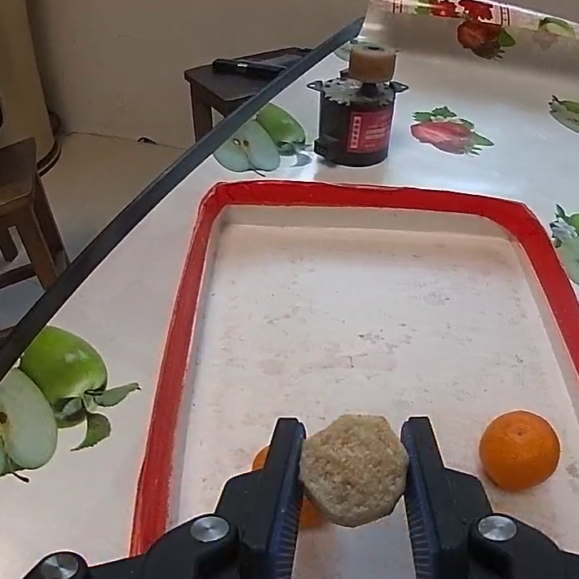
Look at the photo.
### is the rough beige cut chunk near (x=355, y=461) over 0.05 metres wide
no

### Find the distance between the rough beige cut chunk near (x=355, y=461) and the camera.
~10 centimetres

